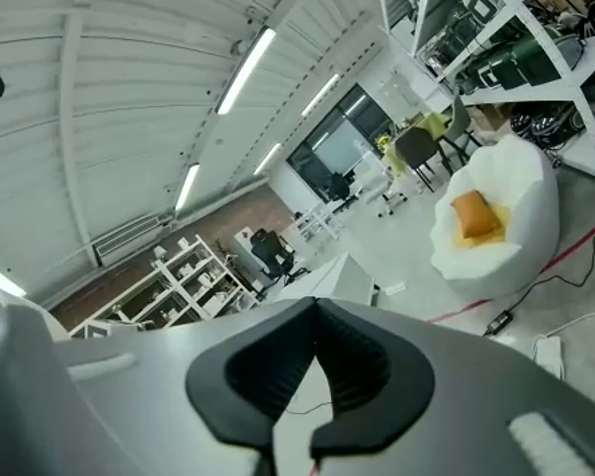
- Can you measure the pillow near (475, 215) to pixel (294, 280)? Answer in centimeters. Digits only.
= 329
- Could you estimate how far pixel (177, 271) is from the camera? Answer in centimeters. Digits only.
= 393
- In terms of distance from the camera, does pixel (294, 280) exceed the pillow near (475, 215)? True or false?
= true
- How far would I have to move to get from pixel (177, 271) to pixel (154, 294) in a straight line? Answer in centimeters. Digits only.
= 63
